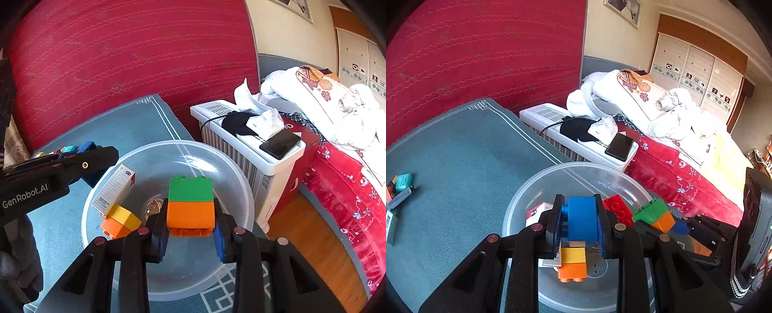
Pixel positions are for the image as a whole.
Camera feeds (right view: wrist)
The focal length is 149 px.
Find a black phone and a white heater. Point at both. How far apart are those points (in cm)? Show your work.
Black phone: pixel (619, 146), depth ~ 52.6 cm
White heater: pixel (579, 141), depth ~ 53.7 cm
Difference across the image ~ 14.8 cm
Depth difference = 53.7 - 52.6 = 1.1 cm
Distance = sqrt(difference across the image**2 + depth difference**2) = sqrt(14.8**2 + 1.1**2) = 14.8 cm
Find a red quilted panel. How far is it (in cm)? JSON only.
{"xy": [482, 52], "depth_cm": 40.4}
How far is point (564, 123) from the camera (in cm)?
59.4
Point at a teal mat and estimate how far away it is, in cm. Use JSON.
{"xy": [458, 156], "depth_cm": 24.7}
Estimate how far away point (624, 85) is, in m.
1.00
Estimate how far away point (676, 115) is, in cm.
85.4
